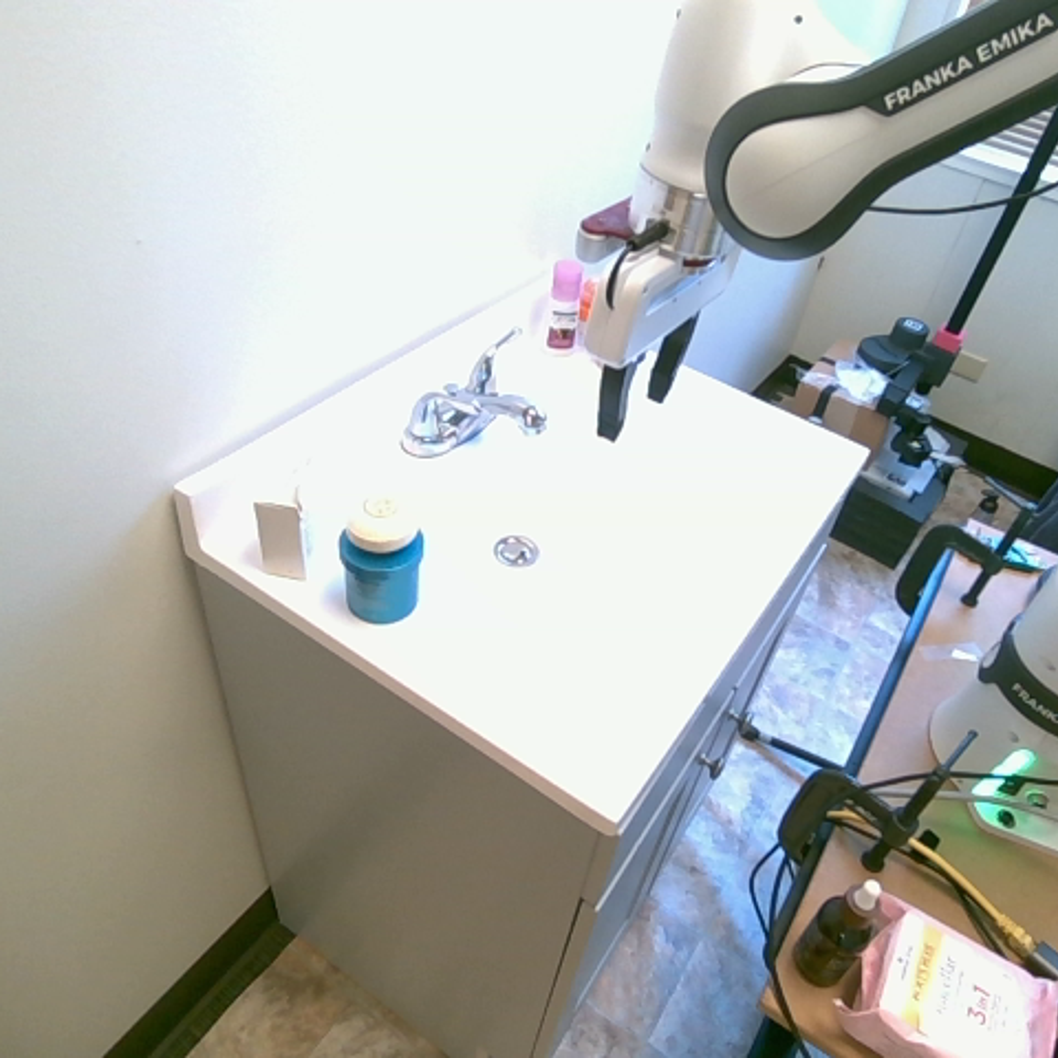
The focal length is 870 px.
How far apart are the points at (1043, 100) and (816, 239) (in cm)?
13.0
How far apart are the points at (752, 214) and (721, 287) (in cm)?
25.4
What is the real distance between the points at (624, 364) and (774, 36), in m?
0.249
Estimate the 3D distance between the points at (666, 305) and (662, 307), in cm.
0.7
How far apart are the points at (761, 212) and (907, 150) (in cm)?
8.4
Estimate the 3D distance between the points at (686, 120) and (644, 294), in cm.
11.8
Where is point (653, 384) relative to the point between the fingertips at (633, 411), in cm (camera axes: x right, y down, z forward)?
2.0, -2.8, 2.2
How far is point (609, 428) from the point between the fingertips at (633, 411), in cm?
4.9
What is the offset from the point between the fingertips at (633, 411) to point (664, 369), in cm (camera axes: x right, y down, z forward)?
2.9, -4.0, 0.7
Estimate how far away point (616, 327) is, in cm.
64.5
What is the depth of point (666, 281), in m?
0.662
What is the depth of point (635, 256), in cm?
62.9
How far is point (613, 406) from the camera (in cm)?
74.3
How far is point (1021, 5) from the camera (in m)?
0.435
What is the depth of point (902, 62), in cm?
46.5
